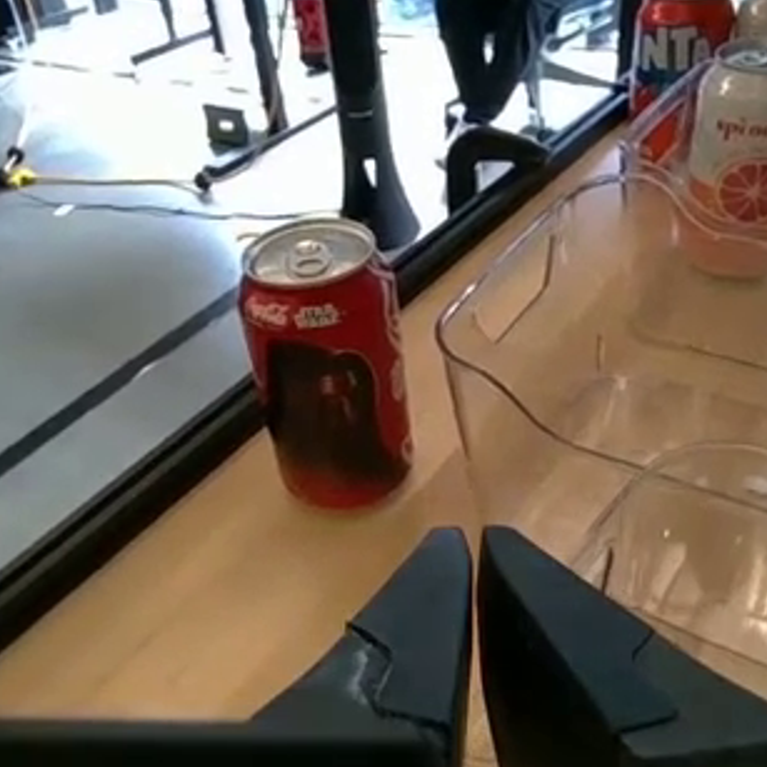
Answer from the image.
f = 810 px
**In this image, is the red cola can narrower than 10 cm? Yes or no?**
Yes

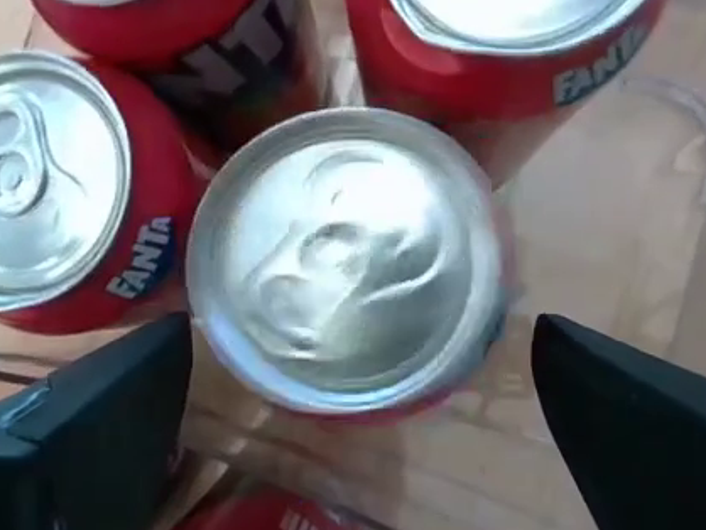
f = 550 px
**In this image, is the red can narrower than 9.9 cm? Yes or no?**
Yes

